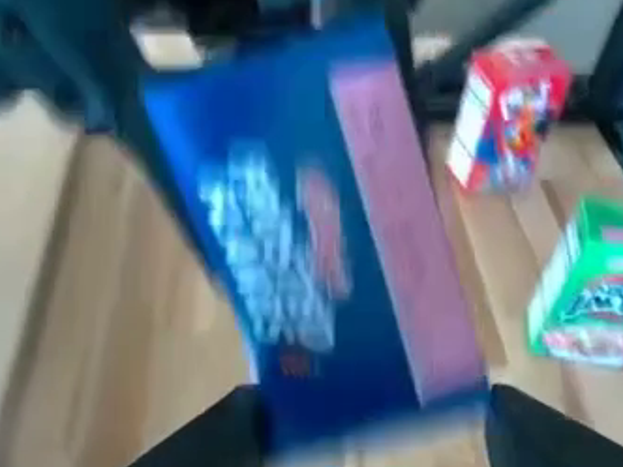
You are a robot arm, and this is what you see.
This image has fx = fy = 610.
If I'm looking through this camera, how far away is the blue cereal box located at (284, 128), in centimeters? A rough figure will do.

10 cm

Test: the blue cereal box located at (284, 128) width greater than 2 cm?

Yep

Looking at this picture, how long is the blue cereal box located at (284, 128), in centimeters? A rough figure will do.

7 cm

